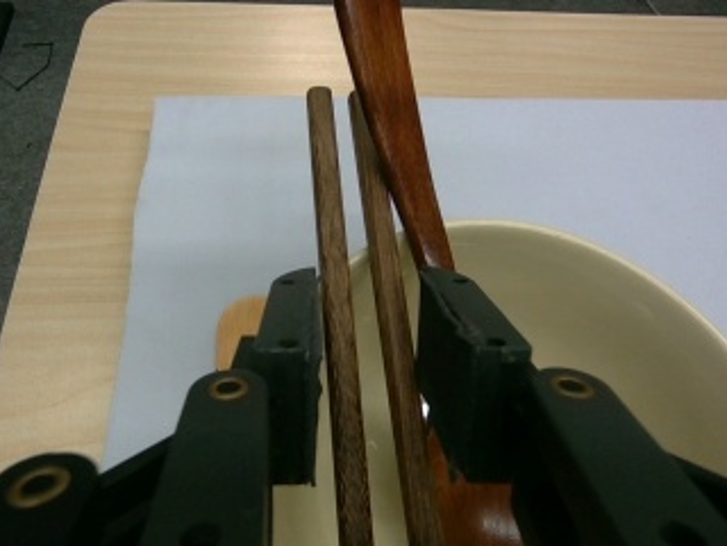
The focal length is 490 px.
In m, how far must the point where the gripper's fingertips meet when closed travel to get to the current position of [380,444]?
0.063

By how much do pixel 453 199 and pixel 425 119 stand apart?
0.154 feet

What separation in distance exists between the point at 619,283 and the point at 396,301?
0.070 meters

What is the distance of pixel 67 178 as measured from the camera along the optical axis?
0.223 m

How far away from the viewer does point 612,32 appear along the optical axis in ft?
1.048

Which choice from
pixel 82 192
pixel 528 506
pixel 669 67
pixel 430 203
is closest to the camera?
pixel 528 506

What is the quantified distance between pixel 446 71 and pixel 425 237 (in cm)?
21.5

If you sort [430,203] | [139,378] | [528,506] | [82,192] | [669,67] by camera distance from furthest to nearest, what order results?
[669,67] → [82,192] → [139,378] → [430,203] → [528,506]

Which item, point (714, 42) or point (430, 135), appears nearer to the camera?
point (430, 135)

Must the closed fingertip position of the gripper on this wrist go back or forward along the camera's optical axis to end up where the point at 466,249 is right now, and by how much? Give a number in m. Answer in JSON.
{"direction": "forward", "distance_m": 0.020}

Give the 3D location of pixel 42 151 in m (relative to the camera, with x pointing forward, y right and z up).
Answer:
(0.971, -0.667, 0.253)

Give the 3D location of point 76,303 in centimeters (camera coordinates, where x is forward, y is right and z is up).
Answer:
(19.6, -12.0, -1.3)

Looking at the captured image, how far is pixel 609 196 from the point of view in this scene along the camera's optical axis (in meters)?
0.232

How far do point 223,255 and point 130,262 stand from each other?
4.7 cm

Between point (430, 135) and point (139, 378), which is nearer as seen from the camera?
point (139, 378)

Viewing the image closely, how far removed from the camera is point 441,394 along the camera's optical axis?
8.7 centimetres

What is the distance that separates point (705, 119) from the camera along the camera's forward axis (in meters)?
0.263

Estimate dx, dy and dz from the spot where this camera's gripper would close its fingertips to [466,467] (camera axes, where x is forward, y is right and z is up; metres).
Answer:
(-0.034, 0.015, -0.023)

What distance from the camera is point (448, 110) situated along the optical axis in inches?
9.65

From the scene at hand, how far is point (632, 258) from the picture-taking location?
0.715 feet

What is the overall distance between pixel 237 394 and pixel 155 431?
0.372ft

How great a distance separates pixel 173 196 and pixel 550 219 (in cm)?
16.4

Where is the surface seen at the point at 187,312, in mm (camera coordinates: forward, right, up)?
(183, -67, -15)

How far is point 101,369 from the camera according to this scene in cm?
18.6

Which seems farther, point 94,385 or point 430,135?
point 430,135

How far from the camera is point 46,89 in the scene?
1.046 m

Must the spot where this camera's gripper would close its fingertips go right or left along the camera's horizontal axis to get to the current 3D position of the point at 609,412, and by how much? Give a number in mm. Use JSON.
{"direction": "right", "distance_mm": 31}
